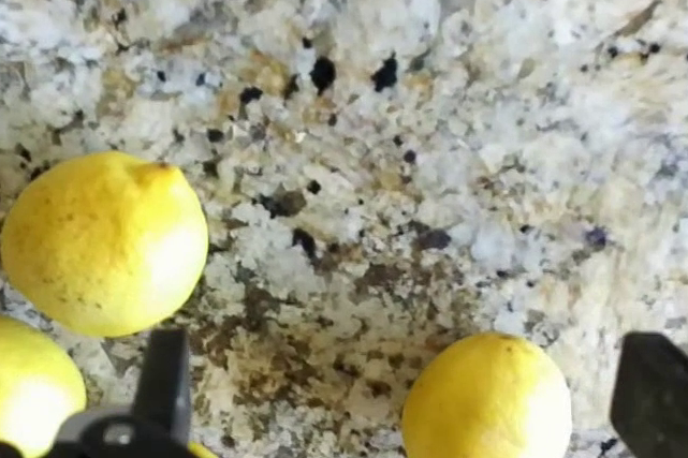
**How wide is the yellow lemon seen at <104, 232>, for grasping purposes (cm)? Leave out the unit.**
6.5

